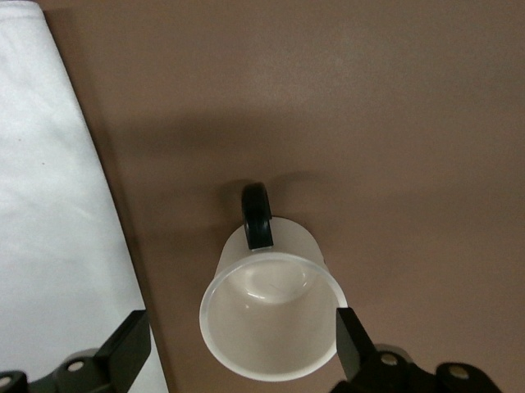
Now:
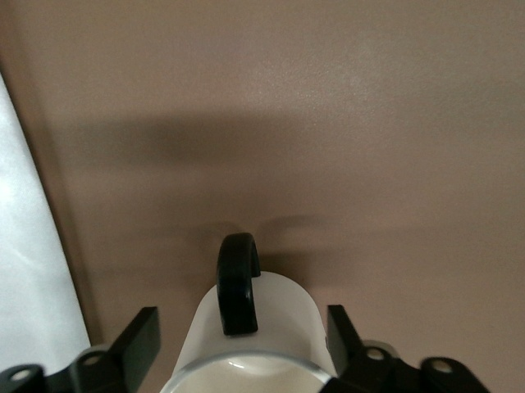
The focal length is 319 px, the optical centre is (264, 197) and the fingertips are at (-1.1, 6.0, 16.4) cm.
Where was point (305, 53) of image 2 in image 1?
[299, 42]
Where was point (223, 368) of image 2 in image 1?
[244, 298]
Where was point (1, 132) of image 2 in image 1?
[72, 120]
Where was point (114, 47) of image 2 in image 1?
[149, 49]
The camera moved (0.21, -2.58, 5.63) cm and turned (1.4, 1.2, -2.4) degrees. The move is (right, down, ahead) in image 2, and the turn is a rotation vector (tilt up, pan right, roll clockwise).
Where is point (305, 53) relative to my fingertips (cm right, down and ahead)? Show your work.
In image 1: (299, 42)
Lens distortion: small
Without the rotation = (299, 42) rotated by (-1.4, -1.2, 2.4) degrees = (298, 53)
Shift in x = 298 − 305 = -7 px, too small to triangulate
Depth by eye ≈ 18.1 cm
Right of the camera = (x − centre x) × depth ÷ focal length = (305 − 264) × 18.1 ÷ 319 = 2.3 cm
Down from the camera = (y − centre y) × depth ÷ focal length = (53 − 197) × 18.1 ÷ 319 = -8.2 cm
Offset = (right, down, depth) − fingertips = (2.3, -8.2, 18.1) − (-1.1, 6.0, 16.4) = (3.4, -14.2, 1.7) cm
If I closed now, would that point be between the fingertips? no
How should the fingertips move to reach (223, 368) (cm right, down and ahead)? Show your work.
In image 1: (244, 298)
Lens distortion: small
Without the rotation = (244, 298) rotated by (-1.4, -1.2, 2.4) degrees = (233, 306)
Shift in y = 306 − 368 = -62 px
Pixels from centre = 306 − 197 = 109 px
Depth = (focal length × move down − pixels from centre × move ahead) ÷ shift = (319 × (-2.58) − 109 × 5.63) ÷ (-62) = (-823.02 − 613.67) ÷ (-62) = -1436.69 ÷ (-62) = 23.2 cm
Right of the camera ≈ -3.0 cm
Down from the camera ≈ 12.6 cm
Offset = (right, down, depth) − fingertips = (-3.0, 12.6, 23.2) − (-1.1, 6.0, 16.4) = (-1.9, 6.6, 6.8) cm
If I closed now, would that point be between the fingertips? no
